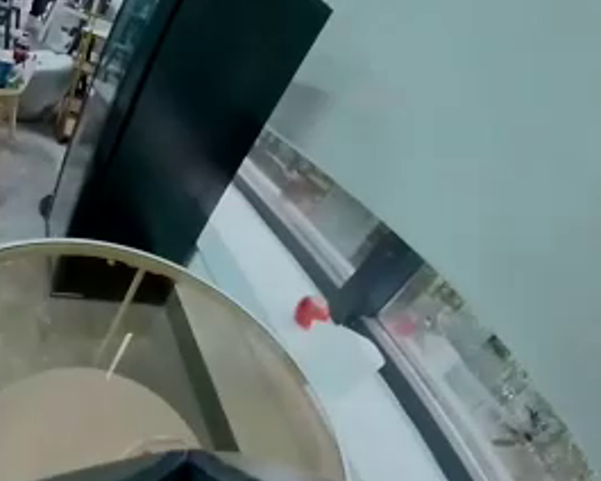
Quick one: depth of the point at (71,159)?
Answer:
Around 87.4cm.
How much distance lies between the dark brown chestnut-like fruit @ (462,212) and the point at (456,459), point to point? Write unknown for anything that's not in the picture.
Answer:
unknown
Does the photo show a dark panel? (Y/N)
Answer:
Y.
